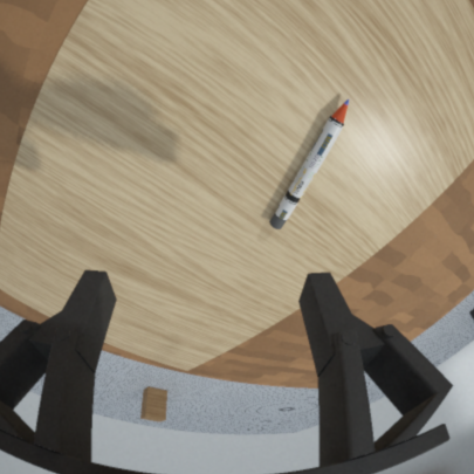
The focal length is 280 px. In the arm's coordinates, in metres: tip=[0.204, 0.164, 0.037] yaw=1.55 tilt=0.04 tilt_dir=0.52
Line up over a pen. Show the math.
Pen: pixel (310, 166)
Where the gripper would land: (207, 190)
Error right in the picture: about 0.056 m
Error up in the picture: about 0.019 m
Picture right, in the arm's axes = (cos(yaw), sin(yaw)) = (cos(1.55), sin(1.55)) = (0.021, 1.000)
Picture up, in the arm's axes = (-sin(yaw), cos(yaw)) = (-1.000, 0.021)
Move = error right * picture right + error up * picture up = 0.056 * (0.021, 1.000) + 0.019 * (-1.000, 0.021) = (-0.018, 0.056) m
Goal = tip + move = (0.204, 0.164) + (-0.018, 0.056) = (0.186, 0.220) m
Distance to move = sqrt((-0.018)^2 + 0.056^2) = 0.059 m
Lined up already (within 0.02 m)? 0.059 >= 0.02, so no
